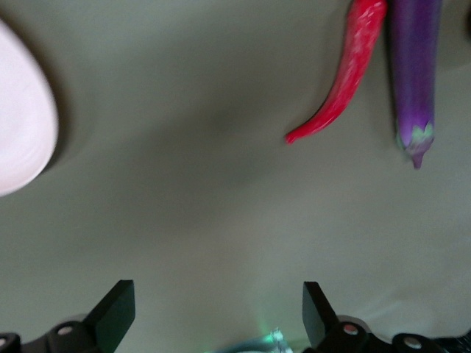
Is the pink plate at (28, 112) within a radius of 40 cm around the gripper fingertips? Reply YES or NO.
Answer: YES
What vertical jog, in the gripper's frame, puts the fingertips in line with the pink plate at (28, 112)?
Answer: up 11.6 cm
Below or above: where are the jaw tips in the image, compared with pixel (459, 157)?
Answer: below
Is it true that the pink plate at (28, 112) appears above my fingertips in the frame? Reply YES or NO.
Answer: YES
